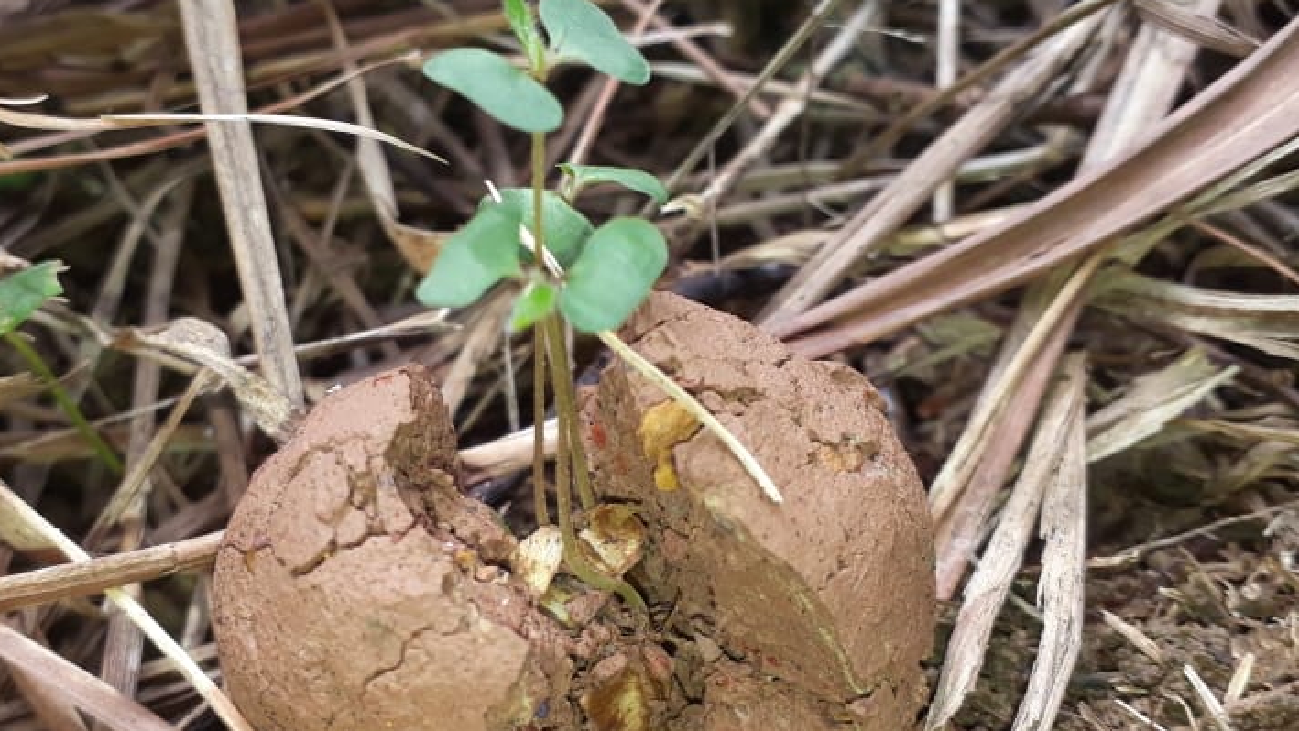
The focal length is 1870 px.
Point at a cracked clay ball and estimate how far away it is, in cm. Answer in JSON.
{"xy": [587, 675], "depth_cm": 11.8}
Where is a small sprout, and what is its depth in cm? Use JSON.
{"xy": [6, 323], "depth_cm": 13.5}
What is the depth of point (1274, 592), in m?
0.13
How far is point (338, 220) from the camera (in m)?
0.17
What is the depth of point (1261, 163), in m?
0.14
